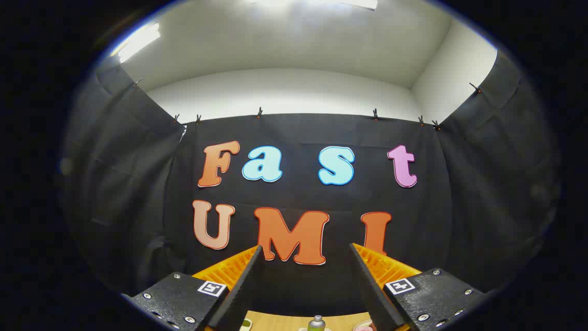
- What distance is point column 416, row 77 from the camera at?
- 172.8 cm.
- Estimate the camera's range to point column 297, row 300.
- 53.8 cm.
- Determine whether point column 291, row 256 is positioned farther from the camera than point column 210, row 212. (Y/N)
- N.
